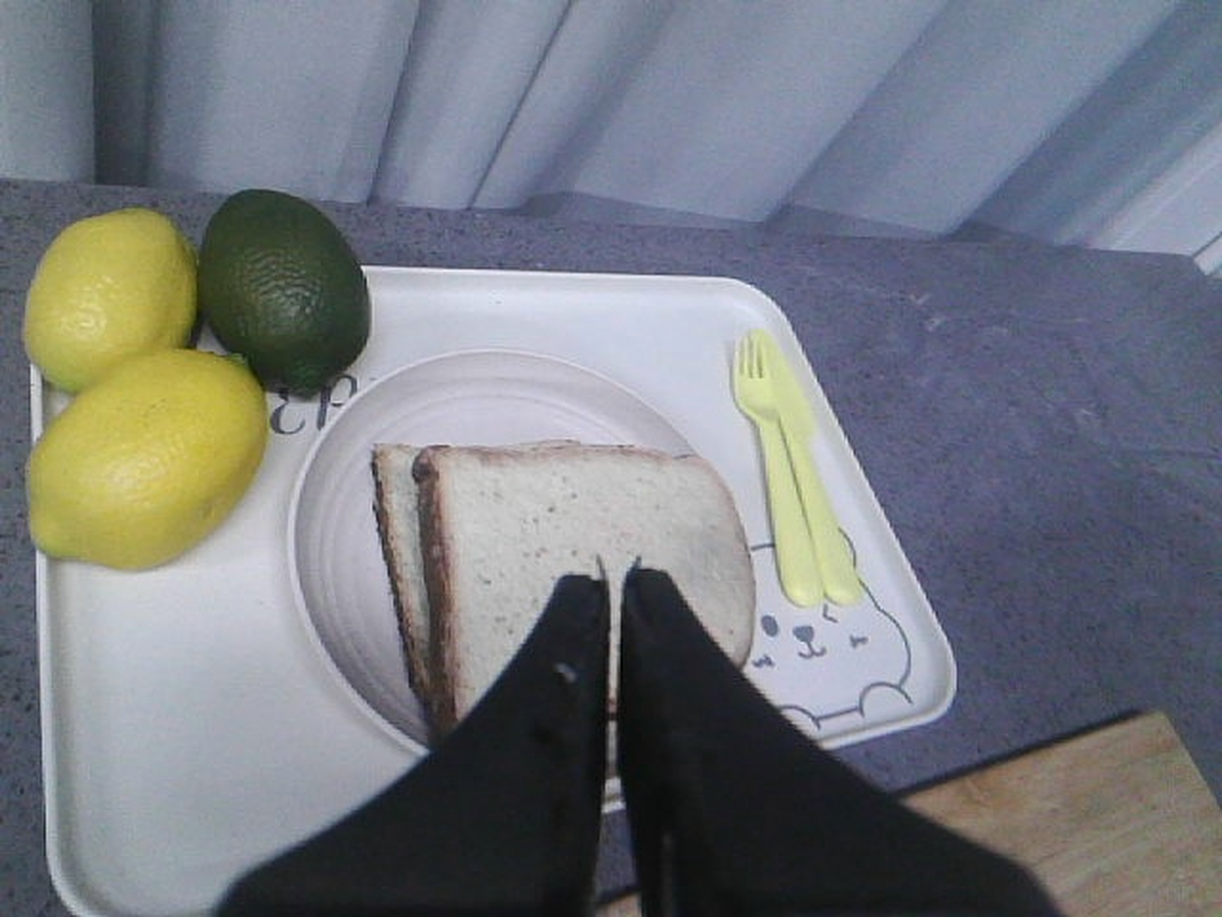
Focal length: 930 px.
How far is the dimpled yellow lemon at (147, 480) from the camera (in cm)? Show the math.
Actual span: about 7.0 cm
Edge pixels: (147, 356), (147, 566)
Apparent span = 566 - 356 = 210 px
Distance from the camera = focal length * actual span / apparent span = 930 * 7.0 / 210 = 31.0 cm
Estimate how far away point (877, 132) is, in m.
0.621
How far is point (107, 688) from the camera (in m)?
0.312
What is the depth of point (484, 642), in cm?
32.5
